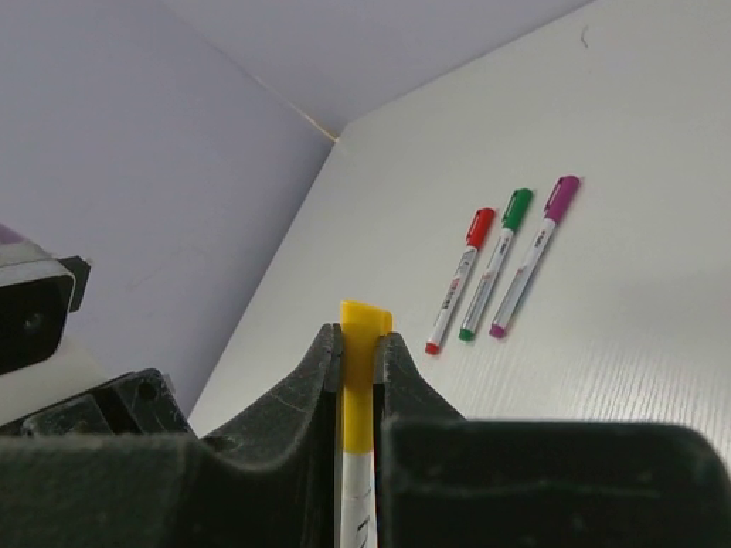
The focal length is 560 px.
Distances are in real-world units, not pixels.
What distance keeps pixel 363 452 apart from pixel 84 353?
13.8 cm

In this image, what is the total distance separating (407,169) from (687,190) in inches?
14.44

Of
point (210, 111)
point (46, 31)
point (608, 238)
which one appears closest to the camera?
point (608, 238)

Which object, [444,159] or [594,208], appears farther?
[444,159]

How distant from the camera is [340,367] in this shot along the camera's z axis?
137mm

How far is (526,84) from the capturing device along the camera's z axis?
56.5 cm

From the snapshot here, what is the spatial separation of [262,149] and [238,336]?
316 millimetres

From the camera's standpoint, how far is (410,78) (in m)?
0.775

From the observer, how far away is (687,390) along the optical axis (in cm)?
28.1

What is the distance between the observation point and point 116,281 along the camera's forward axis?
0.784 meters

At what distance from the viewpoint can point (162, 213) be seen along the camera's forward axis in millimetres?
824

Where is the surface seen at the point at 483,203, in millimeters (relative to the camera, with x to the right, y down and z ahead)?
(109, -65, 510)

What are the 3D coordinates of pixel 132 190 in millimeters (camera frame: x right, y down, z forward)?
(-331, -119, 803)

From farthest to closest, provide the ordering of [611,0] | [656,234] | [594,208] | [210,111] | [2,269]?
[210,111] > [611,0] > [594,208] > [656,234] > [2,269]

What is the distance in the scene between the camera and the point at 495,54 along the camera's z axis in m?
0.657

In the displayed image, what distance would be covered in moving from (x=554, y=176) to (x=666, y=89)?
4.04 inches

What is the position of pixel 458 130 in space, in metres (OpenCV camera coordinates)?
(0.105, -0.161, 0.624)

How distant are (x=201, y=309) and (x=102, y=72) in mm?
361

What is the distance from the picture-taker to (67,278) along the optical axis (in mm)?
205

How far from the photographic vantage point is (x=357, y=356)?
0.149 meters

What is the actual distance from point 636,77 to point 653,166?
0.354 feet

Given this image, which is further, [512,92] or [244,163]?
[244,163]

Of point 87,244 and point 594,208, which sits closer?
point 594,208
